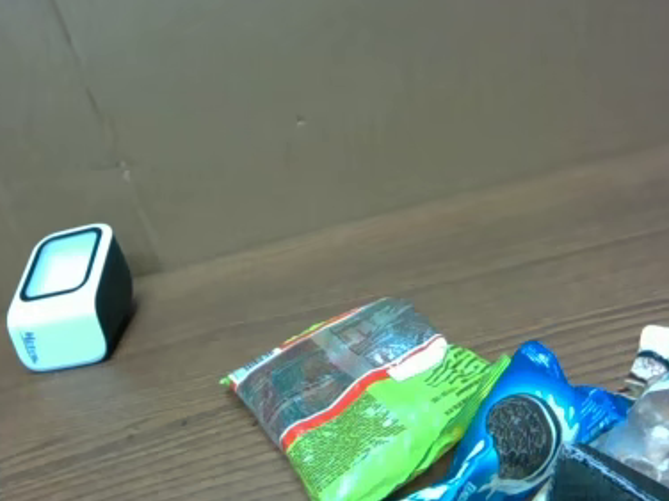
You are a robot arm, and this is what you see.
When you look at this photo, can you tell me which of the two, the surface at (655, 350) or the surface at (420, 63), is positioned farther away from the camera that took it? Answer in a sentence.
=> It would be the surface at (420, 63).
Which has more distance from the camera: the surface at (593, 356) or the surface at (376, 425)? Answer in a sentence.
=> The surface at (593, 356) is more distant.
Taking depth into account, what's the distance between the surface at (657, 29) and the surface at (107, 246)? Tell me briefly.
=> About 0.555 meters.
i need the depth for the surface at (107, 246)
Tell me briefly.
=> Depth: 0.516 meters.
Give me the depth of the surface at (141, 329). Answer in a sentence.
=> It's about 0.528 meters away.
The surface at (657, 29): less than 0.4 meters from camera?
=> No.
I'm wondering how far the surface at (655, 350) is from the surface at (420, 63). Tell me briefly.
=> Straight line: 0.341 meters.
